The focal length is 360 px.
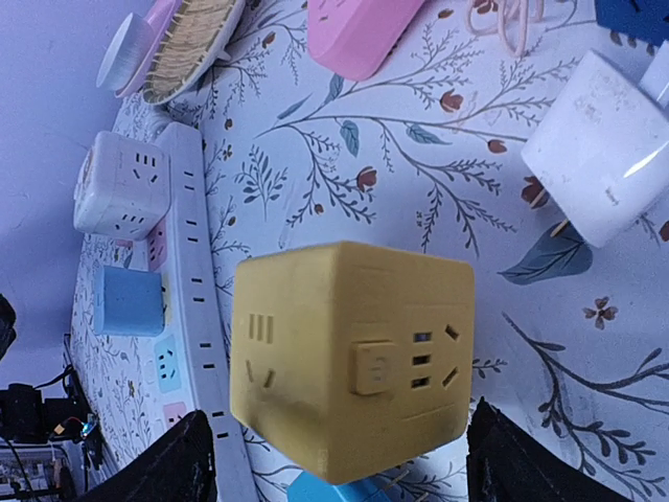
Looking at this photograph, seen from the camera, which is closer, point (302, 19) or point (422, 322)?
point (422, 322)

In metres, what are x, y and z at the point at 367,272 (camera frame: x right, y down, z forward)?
(0.007, 0.005, 0.080)

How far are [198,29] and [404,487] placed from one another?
0.428 metres

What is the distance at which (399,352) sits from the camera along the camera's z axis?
3.30 inches

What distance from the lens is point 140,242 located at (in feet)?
0.830

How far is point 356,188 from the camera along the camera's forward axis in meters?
0.167

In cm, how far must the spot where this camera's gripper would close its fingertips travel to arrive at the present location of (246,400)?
3.1

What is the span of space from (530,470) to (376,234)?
0.114 metres

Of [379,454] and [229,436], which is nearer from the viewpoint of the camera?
[379,454]

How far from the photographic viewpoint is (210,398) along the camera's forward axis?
185 millimetres

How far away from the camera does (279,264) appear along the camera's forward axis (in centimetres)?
9.2

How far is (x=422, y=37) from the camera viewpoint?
0.155m

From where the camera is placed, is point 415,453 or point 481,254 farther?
point 481,254

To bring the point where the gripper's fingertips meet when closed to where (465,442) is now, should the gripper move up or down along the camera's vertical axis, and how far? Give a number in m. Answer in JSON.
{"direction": "down", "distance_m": 0.022}

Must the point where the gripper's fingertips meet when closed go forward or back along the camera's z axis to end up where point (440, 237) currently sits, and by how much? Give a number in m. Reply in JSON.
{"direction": "forward", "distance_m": 0.044}

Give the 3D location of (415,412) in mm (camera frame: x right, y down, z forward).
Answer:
(21, 43, 86)

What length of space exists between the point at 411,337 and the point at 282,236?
0.396 feet

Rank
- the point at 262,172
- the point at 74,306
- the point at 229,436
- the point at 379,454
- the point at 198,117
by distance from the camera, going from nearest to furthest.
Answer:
the point at 379,454 < the point at 229,436 < the point at 262,172 < the point at 198,117 < the point at 74,306

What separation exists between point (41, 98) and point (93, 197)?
1.707ft

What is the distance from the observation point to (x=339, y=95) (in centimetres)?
18.4

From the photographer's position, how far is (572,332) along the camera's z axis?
0.330ft

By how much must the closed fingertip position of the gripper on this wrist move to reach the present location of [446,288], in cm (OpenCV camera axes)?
(2.9, -4.1, 0.2)

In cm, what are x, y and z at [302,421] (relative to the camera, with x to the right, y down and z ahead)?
(-0.8, 4.2, 7.9)

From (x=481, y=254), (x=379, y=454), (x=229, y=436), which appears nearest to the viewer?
(x=379, y=454)

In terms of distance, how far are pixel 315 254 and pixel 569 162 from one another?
0.248 feet

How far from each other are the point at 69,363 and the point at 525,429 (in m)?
0.738

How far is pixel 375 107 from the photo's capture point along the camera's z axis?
0.549 ft
